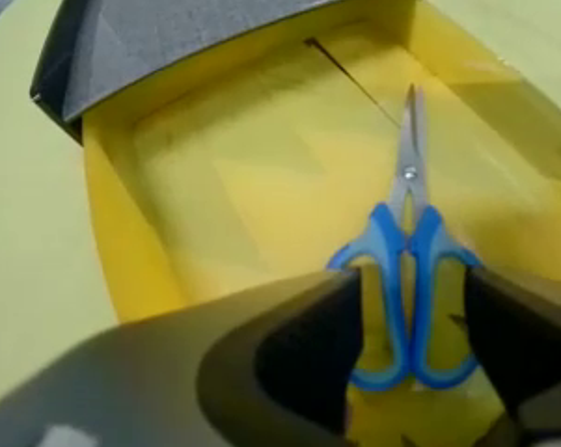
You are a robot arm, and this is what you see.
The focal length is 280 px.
the yellow container at (205, 185) distance from viewpoint = 15.9 cm.
farther object (the spot at (362, 23) | the spot at (332, 233)) = The spot at (362, 23).
3D dist the spot at (202, 274) to the yellow container at (205, 185) = 4.5 cm.
depth reading for the spot at (233, 94) = 17.2 cm.
lens-to-spot at (364, 162) distance = 14.1 cm.
